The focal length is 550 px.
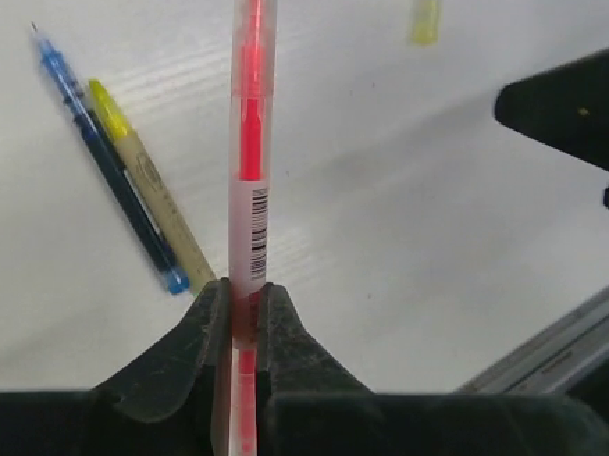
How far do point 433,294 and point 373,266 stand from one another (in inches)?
1.76

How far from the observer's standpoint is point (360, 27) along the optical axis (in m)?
0.28

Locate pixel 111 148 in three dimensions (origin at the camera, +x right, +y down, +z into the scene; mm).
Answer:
(-79, -33, 219)

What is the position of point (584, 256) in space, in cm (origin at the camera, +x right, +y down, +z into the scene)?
(18.6, 1.9, 37.3)

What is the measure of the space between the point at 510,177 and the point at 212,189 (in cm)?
18.9

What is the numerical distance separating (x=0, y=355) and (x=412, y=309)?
0.670 feet

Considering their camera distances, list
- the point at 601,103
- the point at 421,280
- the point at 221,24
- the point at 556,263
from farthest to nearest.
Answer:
the point at 556,263 > the point at 421,280 > the point at 221,24 > the point at 601,103

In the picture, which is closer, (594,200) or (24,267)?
(24,267)

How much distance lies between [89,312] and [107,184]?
0.05 meters

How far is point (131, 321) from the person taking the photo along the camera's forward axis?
0.23m

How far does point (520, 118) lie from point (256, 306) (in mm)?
129

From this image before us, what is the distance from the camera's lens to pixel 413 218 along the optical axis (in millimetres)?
302

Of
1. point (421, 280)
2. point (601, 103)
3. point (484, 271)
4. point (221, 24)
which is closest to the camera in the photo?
point (601, 103)

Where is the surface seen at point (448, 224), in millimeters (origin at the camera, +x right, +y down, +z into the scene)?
(81, -2, 313)

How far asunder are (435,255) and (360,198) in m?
0.06

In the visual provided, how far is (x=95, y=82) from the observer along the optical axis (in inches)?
8.50

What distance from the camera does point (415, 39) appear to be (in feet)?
0.97

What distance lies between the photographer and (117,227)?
0.741 ft

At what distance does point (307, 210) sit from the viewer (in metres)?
0.27

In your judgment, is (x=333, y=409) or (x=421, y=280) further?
(x=421, y=280)

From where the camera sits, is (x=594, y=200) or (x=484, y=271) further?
(x=594, y=200)

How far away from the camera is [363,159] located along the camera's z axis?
11.19 inches

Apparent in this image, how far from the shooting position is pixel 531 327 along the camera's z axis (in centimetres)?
35.1
